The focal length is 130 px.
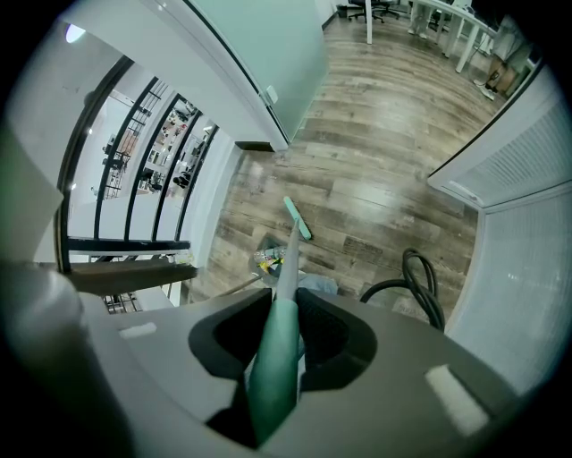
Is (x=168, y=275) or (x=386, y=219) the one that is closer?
(x=386, y=219)

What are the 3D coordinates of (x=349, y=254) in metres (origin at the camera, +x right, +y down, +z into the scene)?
(0.346, 0.162, 0.690)

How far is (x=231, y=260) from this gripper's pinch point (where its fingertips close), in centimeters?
95.3

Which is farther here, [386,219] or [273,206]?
[273,206]

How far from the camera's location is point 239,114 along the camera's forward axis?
595mm

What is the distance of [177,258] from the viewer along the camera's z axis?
84.9cm

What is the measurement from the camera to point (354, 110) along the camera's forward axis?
0.748m

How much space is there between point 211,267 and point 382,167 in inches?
56.05

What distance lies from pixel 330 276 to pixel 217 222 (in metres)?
0.918

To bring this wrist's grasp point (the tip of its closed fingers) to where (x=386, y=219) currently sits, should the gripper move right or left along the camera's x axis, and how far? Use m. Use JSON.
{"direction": "right", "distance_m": 0.552}

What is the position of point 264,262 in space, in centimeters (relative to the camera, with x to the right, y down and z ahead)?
(-13.4, 23.8, 82.9)

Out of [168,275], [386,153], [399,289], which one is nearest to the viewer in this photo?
[399,289]

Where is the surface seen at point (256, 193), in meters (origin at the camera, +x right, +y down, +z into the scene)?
(-0.213, -0.219, 0.928)

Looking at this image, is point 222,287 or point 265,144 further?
point 222,287

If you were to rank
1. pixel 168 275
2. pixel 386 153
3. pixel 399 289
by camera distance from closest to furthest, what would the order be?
pixel 399 289
pixel 386 153
pixel 168 275

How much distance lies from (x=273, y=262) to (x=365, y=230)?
1.850 feet

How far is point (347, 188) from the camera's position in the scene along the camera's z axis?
2.392ft

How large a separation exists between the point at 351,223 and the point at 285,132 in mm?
691

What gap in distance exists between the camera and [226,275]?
0.955 metres

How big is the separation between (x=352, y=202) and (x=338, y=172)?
0.205 meters

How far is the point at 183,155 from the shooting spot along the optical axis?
73.8 centimetres

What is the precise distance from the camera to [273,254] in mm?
821

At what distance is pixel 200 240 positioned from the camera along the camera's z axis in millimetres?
951

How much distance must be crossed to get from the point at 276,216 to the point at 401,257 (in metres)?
0.771

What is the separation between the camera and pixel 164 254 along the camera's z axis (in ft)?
2.754

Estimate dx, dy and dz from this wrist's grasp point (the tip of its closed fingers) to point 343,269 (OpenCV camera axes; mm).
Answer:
(322, 194, 586)

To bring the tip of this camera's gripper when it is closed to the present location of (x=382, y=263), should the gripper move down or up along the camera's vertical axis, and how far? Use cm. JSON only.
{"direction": "down", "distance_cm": 15.5}
